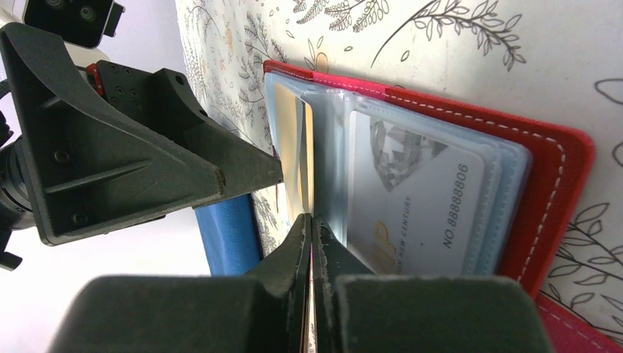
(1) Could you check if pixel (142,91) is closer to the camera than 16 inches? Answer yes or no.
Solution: yes
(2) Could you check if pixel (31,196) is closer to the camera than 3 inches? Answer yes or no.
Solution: no
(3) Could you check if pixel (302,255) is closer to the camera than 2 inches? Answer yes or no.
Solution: no
